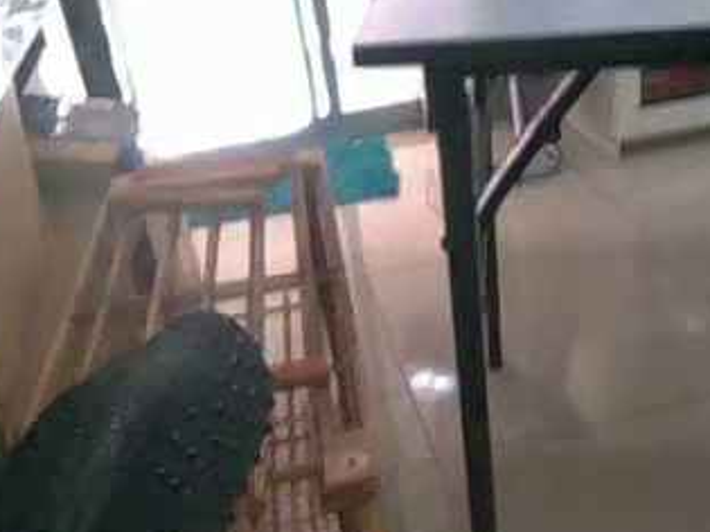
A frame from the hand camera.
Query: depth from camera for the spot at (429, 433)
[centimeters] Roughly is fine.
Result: 130 cm or so.
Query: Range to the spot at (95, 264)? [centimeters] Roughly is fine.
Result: The depth is 90 cm.
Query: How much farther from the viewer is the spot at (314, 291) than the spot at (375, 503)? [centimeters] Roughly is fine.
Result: 19 cm behind.
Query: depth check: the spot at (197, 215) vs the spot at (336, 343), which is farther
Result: I'd go with the spot at (197, 215).
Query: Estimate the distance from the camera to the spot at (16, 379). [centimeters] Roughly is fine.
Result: Depth: 76 cm.
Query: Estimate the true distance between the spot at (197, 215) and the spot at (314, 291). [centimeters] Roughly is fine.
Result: Around 26 cm.
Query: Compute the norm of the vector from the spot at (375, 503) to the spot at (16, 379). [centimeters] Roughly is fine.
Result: Just about 32 cm.
